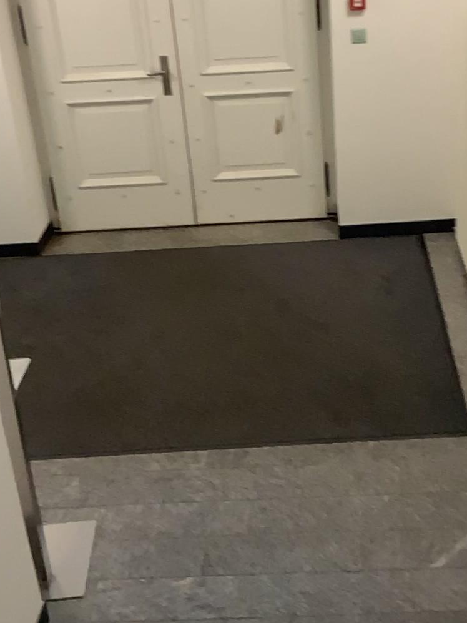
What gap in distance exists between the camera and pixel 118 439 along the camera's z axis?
4.56m

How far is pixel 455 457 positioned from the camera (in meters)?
4.25

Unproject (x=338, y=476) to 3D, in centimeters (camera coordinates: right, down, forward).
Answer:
(44, 68, 422)

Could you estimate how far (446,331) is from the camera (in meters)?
4.94

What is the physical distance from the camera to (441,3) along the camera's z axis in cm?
434

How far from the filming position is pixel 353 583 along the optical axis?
147 inches

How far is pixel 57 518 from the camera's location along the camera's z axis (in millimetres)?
4158

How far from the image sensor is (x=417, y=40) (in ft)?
14.8

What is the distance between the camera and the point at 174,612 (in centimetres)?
370

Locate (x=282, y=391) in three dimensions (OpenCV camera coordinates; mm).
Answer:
(232, 374, 4730)

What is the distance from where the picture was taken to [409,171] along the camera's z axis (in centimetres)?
489
